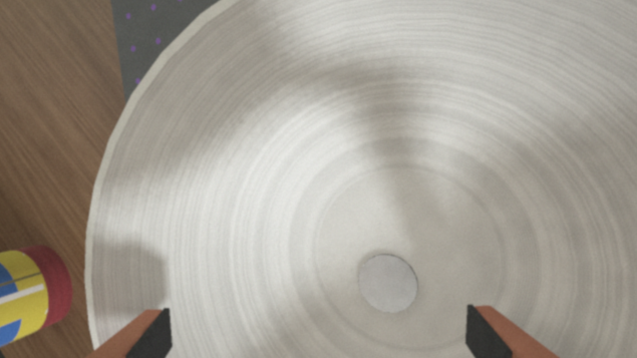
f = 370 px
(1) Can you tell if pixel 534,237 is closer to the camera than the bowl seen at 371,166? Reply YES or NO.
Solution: YES
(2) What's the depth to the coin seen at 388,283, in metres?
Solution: 0.16 m
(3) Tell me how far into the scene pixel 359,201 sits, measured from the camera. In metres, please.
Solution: 0.16 m
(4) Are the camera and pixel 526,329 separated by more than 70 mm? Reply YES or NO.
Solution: YES
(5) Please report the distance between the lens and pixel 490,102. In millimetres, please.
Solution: 122 mm
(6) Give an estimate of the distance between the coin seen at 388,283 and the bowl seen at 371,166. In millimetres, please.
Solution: 49 mm
